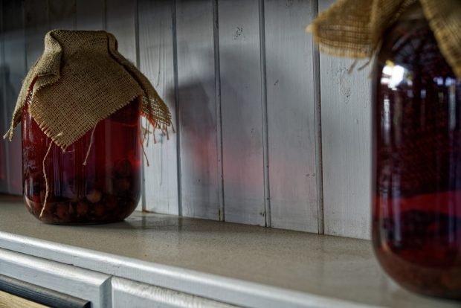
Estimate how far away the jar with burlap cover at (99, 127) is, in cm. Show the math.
Endpoints: (85, 30), (85, 224)
Actual span: about 28.7 cm
Apparent span = 224 - 30 = 194 px
Focal length: about 610 px
Distance = focal length * actual span / apparent span = 610 * 28.7 / 194 = 90.2 cm
